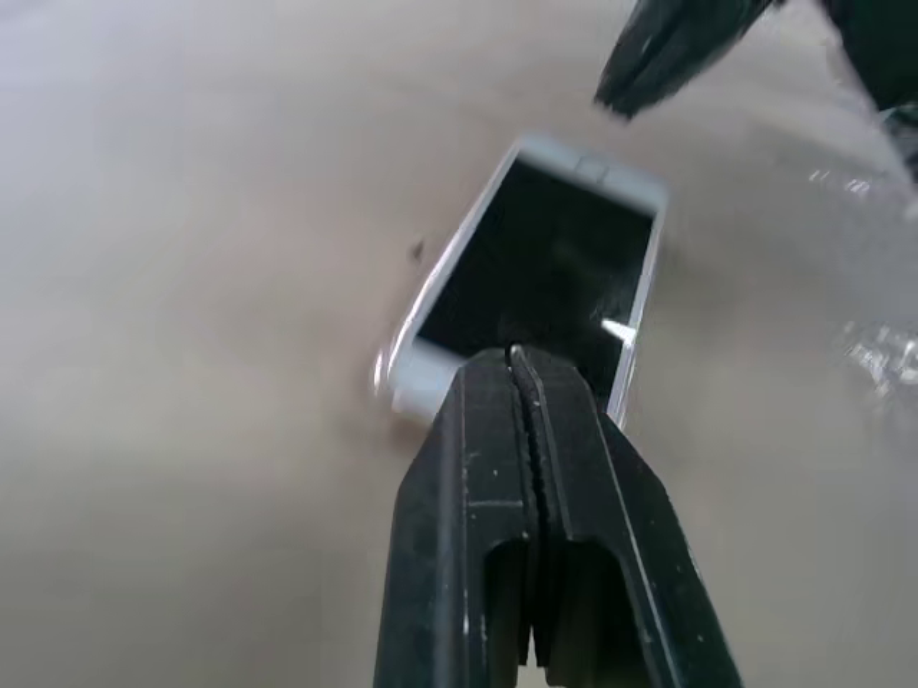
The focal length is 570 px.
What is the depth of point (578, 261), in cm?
17.0
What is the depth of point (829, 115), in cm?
31.3
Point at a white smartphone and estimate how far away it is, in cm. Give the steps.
Position in the image: (492, 280)
Edges: (433, 268), (641, 310)
Span in pixels = sqrt((641 - 433)**2 + (310 - 268)**2) = 212 px
Real span ~ 6.1 cm
Distance = focal length * real span / span in pixels = 570 * 6.1 / 212 = 16.4 cm
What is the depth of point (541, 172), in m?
0.195
